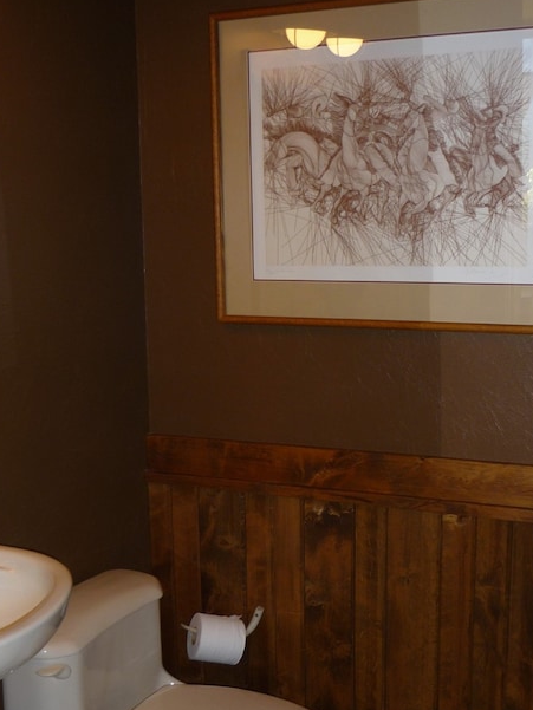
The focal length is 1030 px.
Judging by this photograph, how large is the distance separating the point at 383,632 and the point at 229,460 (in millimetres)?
603

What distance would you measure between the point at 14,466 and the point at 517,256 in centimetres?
125

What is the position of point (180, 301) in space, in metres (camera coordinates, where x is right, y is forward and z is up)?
(-0.23, 2.79, 0.14)

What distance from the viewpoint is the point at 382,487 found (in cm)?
259

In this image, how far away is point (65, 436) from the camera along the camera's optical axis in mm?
2535

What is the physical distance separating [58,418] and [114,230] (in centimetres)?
52

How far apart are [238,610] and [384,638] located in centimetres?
42

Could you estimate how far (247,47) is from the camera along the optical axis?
8.54 ft

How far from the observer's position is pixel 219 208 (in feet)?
8.81

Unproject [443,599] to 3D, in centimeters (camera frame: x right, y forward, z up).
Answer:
(44, 256, -61)

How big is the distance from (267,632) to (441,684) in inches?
19.1

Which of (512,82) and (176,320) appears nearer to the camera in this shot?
(512,82)

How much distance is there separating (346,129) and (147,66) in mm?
590

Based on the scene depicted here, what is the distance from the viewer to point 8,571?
1882mm

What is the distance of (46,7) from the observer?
2.42 m

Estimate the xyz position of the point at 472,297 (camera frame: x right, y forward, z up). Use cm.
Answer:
(48, 244, 14)

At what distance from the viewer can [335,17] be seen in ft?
8.22

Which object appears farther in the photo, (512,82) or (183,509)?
(183,509)

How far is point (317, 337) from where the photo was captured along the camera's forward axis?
2.63 meters

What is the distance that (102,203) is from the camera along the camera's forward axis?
264 centimetres
